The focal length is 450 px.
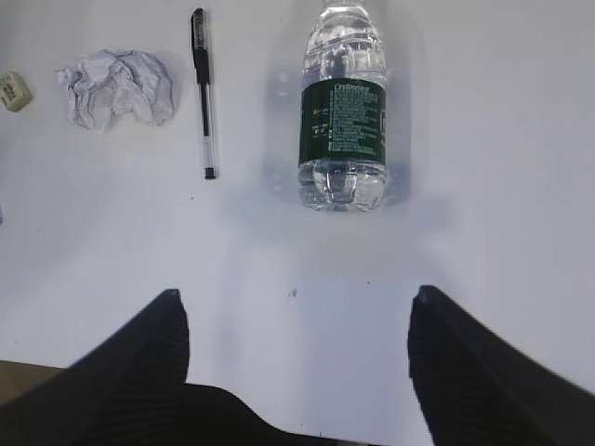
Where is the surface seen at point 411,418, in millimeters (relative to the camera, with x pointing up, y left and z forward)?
(-144, -76, 311)

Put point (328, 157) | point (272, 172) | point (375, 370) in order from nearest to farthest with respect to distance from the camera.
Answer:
point (328, 157) → point (375, 370) → point (272, 172)

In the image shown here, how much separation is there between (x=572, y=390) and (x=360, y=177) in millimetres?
225

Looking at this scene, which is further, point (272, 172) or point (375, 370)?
point (272, 172)

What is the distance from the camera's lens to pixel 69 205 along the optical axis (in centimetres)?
40.1

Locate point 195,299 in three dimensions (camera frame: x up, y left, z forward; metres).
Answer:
(-0.074, 0.082, 0.361)

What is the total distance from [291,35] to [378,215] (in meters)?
0.165

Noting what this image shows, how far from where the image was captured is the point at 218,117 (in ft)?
1.248

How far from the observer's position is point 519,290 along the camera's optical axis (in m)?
0.307

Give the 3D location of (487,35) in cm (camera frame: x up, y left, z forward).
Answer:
(12.5, -13.9, 33.9)

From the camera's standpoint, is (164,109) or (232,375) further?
(164,109)

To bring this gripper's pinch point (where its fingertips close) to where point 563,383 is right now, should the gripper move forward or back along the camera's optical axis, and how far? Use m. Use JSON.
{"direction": "back", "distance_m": 0.045}

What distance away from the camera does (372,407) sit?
31.8cm

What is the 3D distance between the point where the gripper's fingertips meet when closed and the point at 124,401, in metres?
0.051

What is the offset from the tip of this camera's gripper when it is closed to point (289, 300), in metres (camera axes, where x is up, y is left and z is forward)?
(-0.046, 0.006, 0.222)

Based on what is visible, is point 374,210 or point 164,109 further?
point 164,109

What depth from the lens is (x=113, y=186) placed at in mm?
393

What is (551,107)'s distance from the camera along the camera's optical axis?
32.0 cm

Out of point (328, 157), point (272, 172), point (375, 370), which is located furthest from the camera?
point (272, 172)

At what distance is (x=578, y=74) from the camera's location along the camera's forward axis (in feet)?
1.049

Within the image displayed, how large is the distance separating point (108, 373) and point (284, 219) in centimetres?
27.6

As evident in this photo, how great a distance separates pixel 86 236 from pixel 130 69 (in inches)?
5.73

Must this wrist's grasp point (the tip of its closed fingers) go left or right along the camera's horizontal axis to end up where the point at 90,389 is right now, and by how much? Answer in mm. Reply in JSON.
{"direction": "left", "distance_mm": 32}

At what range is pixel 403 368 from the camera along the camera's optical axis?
317 mm

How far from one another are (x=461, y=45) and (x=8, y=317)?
43.5 centimetres

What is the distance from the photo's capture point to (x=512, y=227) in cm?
31.4

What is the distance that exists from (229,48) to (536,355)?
0.326 metres
